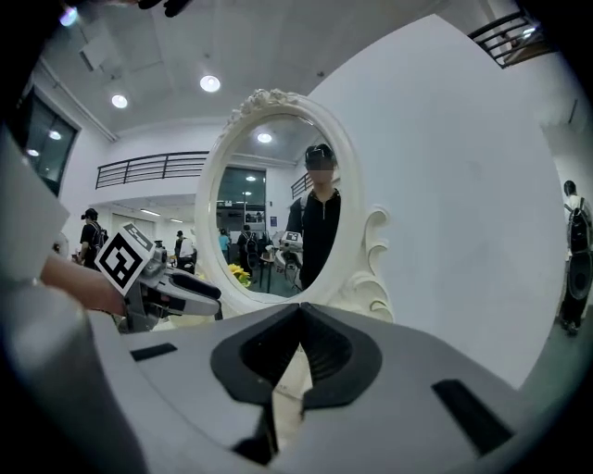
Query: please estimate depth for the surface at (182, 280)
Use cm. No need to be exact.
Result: Looks like 20 centimetres.
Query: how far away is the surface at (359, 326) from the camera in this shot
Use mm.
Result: 68 millimetres.
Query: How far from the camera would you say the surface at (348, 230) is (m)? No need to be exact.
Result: Its depth is about 0.25 metres.
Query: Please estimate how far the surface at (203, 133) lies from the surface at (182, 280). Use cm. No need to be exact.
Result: About 496 centimetres, straight-line.
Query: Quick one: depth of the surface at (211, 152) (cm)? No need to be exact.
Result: Its depth is about 42 centimetres.
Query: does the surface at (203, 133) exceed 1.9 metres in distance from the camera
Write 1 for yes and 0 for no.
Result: 1
